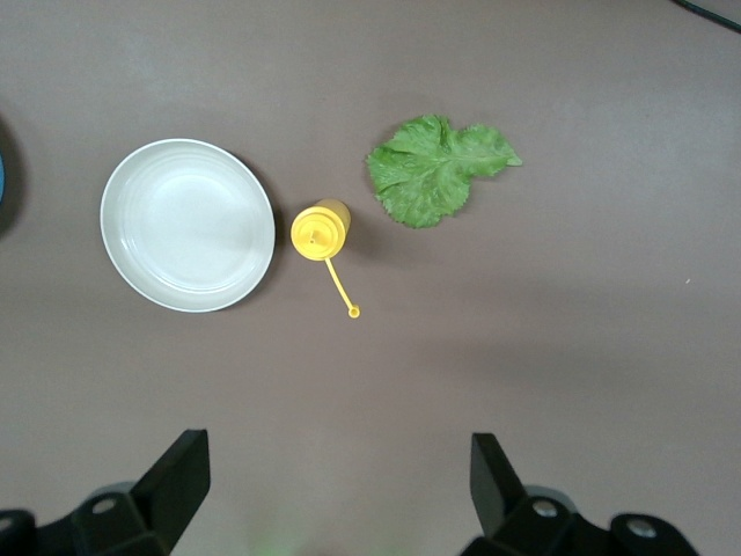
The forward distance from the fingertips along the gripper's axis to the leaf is 36.2 cm.
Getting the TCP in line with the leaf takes 8.5 cm right and 14.5 cm up.
